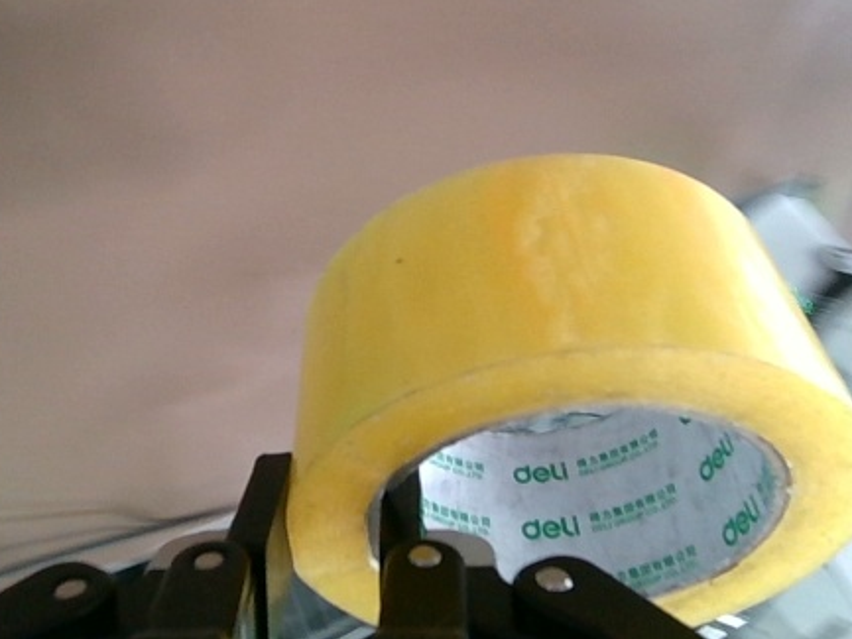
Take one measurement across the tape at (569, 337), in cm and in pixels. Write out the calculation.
Actual size ≈ 8.9 cm
Opposite edges: (302, 388), (847, 391)
Size in pixels = √((847 − 302)² + (391 − 388)²) = 545 px
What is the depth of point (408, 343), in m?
0.12
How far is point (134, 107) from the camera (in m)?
0.46
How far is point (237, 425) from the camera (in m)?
0.70
